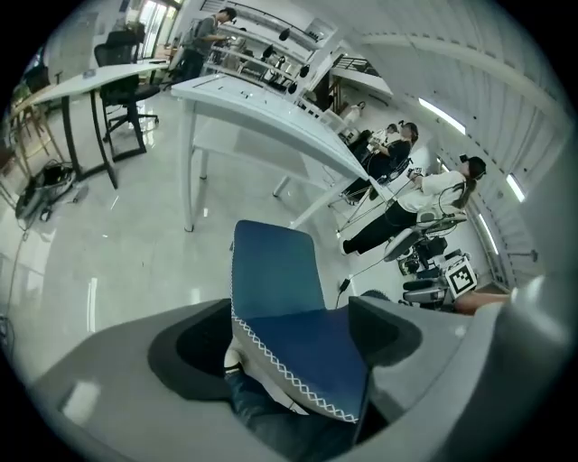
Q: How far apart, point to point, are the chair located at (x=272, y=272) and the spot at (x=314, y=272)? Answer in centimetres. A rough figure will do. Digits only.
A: 21
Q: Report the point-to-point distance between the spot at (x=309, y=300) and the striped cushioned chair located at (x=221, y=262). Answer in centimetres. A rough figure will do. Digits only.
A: no striped cushioned chair visible
